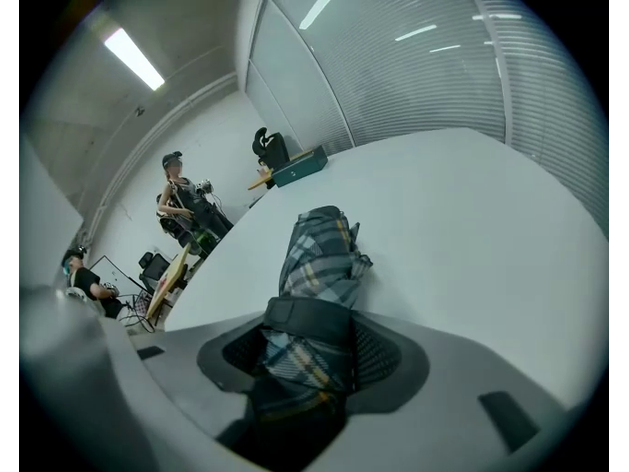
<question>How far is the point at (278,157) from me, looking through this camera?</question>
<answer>Relative to the camera, the point at (278,157) sits at a depth of 84.5 cm.</answer>
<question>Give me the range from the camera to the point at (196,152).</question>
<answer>The camera sees the point at (196,152) at a depth of 193.2 cm.</answer>
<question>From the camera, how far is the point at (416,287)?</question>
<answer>Along the camera's viewing axis, the point at (416,287) is 11.4 cm out.</answer>
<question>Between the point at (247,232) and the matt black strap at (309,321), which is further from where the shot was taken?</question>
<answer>Measured from the camera, the farther of the matt black strap at (309,321) and the point at (247,232) is the point at (247,232).</answer>
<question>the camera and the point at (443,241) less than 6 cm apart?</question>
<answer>No.</answer>
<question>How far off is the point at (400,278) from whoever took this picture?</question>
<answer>Seen from the camera, the point at (400,278) lies at a depth of 12.9 cm.</answer>
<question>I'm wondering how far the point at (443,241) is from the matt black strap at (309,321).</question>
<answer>The direct distance between the matt black strap at (309,321) and the point at (443,241) works out to 16.7 cm.</answer>
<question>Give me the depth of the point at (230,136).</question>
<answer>The point at (230,136) appears at a camera distance of 208.9 cm.</answer>
